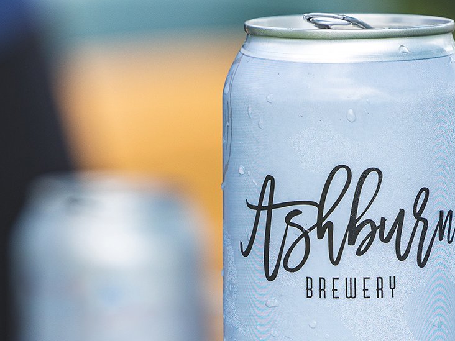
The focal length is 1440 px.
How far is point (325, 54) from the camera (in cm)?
35.8
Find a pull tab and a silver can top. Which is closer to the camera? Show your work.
Pull tab: pixel (337, 21), depth ≈ 40.1 cm
Silver can top: pixel (348, 38), depth ≈ 35.6 cm
Compare the depths: 35.6 < 40.1
Answer: silver can top
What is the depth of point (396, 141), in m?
0.35
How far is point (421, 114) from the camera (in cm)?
35.7
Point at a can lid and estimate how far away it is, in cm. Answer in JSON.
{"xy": [348, 25], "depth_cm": 39.4}
